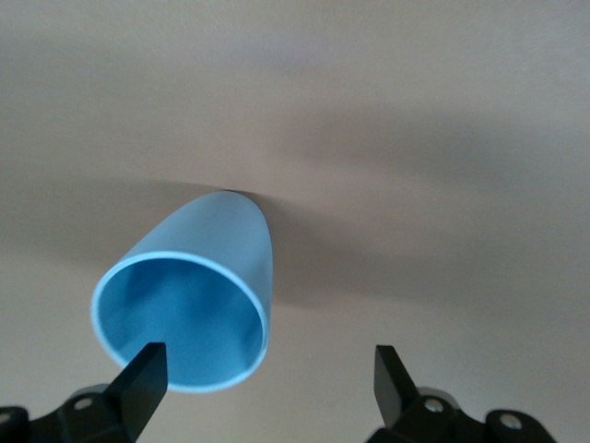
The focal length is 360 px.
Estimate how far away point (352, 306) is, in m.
0.279
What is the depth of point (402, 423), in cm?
9.6
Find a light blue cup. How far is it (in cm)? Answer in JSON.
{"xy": [191, 288], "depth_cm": 22.3}
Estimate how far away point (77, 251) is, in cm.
26.3
